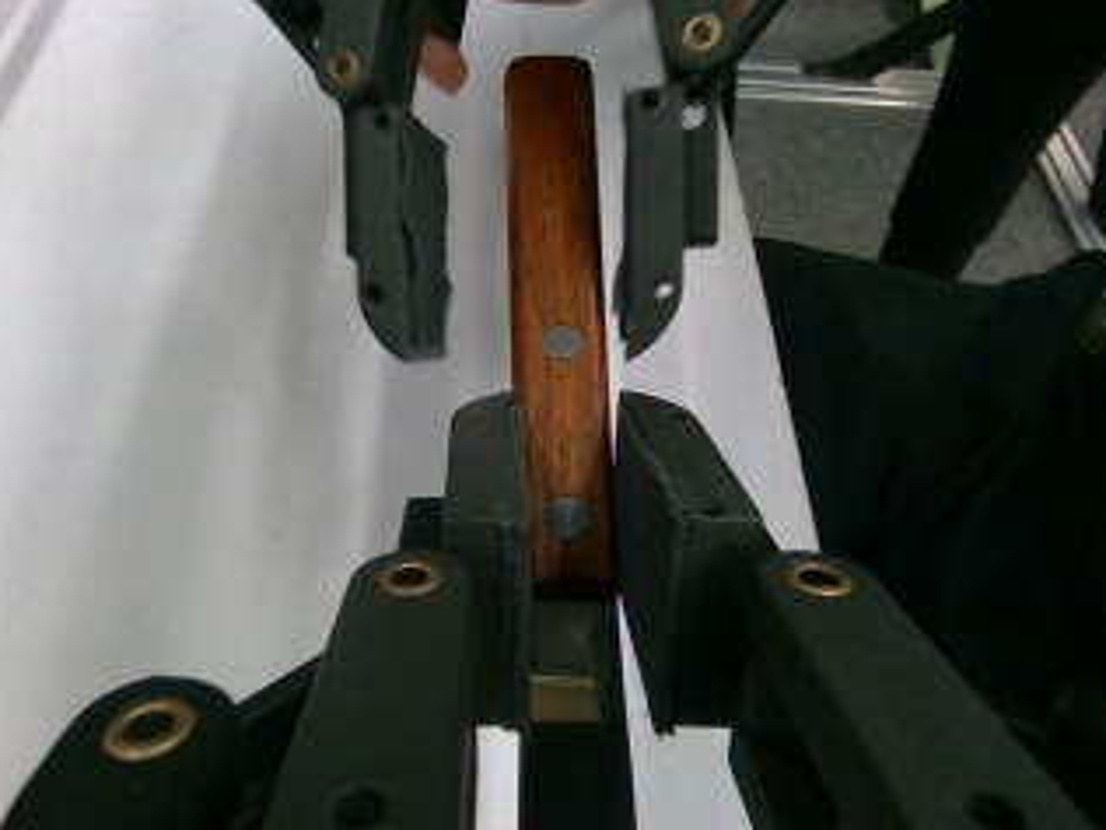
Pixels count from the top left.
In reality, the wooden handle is 1.2 centimetres wide.
